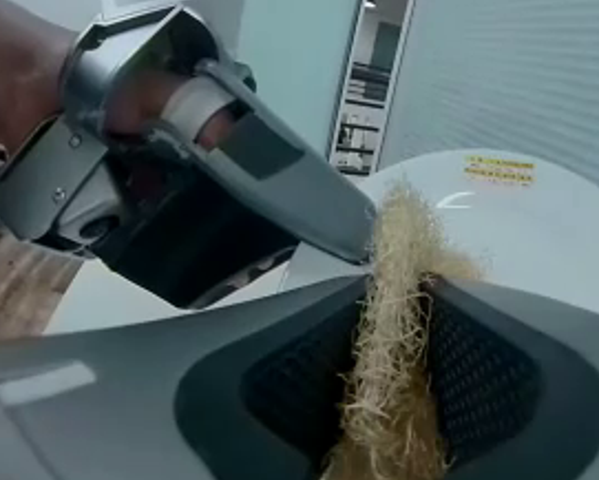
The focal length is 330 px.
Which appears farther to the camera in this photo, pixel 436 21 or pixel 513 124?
pixel 436 21

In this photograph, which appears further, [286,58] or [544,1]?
[286,58]

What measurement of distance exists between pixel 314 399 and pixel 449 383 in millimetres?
40

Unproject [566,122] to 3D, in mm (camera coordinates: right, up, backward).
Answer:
(406, 154, -383)

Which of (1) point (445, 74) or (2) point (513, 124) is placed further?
(1) point (445, 74)

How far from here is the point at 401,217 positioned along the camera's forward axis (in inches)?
4.12

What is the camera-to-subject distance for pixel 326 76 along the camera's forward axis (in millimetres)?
1839

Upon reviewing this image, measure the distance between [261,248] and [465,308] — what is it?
82 millimetres

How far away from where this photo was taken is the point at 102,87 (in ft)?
0.315

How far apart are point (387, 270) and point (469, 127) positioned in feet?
2.225

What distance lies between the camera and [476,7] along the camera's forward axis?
1.829 ft

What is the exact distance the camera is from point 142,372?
6.4 centimetres

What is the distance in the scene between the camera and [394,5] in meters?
1.622

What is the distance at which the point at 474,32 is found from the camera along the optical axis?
22.75 inches

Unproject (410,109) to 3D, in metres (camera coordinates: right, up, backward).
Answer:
(0.324, 0.384, -0.916)

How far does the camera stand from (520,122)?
483mm

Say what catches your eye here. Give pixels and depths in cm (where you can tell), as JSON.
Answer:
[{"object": "plate", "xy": [533, 215]}, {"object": "scrubber", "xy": [392, 348], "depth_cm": 10.3}]

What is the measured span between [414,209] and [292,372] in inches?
2.36
